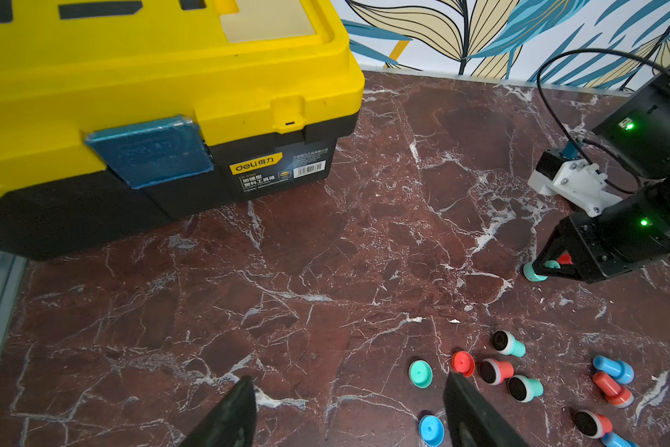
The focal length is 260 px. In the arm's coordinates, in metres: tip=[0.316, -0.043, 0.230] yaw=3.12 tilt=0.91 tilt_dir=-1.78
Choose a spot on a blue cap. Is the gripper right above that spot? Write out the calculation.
Blue cap: pixel (430, 429)
Going straight down, the gripper lands at: (307, 369)
Gap right in the image ≈ 0.136 m
Gap up in the image ≈ -0.058 m
Image right, in the arm's axes = (cos(yaw), sin(yaw)) = (cos(3.12), sin(3.12)) = (-1.000, 0.022)
Image up, in the arm's axes = (-sin(yaw), cos(yaw)) = (-0.022, -1.000)
Move = gap right * image right + gap up * image up = 0.136 * (-1.000, 0.022) + (-0.058) * (-0.022, -1.000) = (-0.135, 0.061) m
New position = tip + move = (0.316, -0.043) + (-0.135, 0.061) = (0.181, 0.018) m
Length of the move = sqrt((-0.135)^2 + 0.061^2) = 0.148 m
Lined up (within 0.02 m)? 0.148 >= 0.02, so no
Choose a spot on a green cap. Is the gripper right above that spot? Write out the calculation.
Green cap: pixel (420, 372)
Going straight down, the gripper lands at: (307, 369)
Gap right in the image ≈ 0.130 m
Gap up in the image ≈ -0.005 m
Image right, in the arm's axes = (cos(yaw), sin(yaw)) = (cos(3.12), sin(3.12)) = (-1.000, 0.022)
Image up, in the arm's axes = (-sin(yaw), cos(yaw)) = (-0.022, -1.000)
Move = gap right * image right + gap up * image up = 0.130 * (-1.000, 0.022) + (-0.005) * (-0.022, -1.000) = (-0.130, 0.008) m
New position = tip + move = (0.316, -0.043) + (-0.130, 0.008) = (0.186, -0.035) m
Length of the move = sqrt((-0.130)^2 + 0.008^2) = 0.130 m
Lined up (within 0.02 m)? 0.130 >= 0.02, so no
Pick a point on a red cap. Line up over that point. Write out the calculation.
Red cap: pixel (463, 363)
Going straight down, the gripper lands at: (307, 369)
Gap right in the image ≈ 0.187 m
Gap up in the image ≈ 0.003 m
Image right, in the arm's axes = (cos(yaw), sin(yaw)) = (cos(3.12), sin(3.12)) = (-1.000, 0.022)
Image up, in the arm's axes = (-sin(yaw), cos(yaw)) = (-0.022, -1.000)
Move = gap right * image right + gap up * image up = 0.187 * (-1.000, 0.022) + 0.003 * (-0.022, -1.000) = (-0.187, 0.001) m
New position = tip + move = (0.316, -0.043) + (-0.187, 0.001) = (0.129, -0.042) m
Length of the move = sqrt((-0.187)^2 + 0.001^2) = 0.187 m
Lined up to begin with (within 0.02 m)? 0.187 >= 0.02, so no
